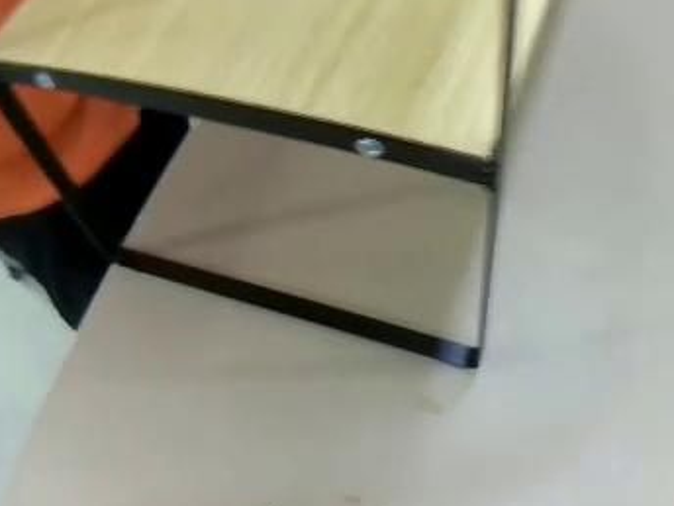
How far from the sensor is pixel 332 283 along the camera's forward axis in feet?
1.183

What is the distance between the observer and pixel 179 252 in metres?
0.382

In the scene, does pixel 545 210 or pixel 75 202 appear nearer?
pixel 75 202

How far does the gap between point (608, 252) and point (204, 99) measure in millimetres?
230

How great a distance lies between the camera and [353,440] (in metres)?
0.317

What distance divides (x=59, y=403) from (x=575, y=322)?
10.47 inches

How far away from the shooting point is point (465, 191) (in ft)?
1.246

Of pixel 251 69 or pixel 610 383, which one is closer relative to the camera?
pixel 251 69

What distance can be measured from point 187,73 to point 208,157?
193 millimetres

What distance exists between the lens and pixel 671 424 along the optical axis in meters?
0.299

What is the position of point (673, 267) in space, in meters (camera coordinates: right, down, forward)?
(0.175, 0.005, 0.341)

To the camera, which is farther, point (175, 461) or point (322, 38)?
point (175, 461)

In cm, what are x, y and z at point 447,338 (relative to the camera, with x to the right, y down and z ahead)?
(5.3, 4.1, 33.7)

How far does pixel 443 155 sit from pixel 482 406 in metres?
0.159

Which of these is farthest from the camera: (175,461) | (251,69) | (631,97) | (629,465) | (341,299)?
(631,97)

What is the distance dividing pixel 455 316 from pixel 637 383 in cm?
9.6

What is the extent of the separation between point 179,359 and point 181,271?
1.91 inches

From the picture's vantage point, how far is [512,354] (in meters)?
0.328

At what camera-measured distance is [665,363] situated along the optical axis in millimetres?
315

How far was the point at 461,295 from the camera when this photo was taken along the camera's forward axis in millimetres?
349

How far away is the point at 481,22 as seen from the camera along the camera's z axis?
21.8 centimetres

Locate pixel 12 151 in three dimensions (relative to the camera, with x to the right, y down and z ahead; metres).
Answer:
(-0.248, -0.081, 0.502)

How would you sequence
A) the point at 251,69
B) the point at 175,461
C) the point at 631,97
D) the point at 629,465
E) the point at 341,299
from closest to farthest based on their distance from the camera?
the point at 251,69 < the point at 629,465 < the point at 175,461 < the point at 341,299 < the point at 631,97
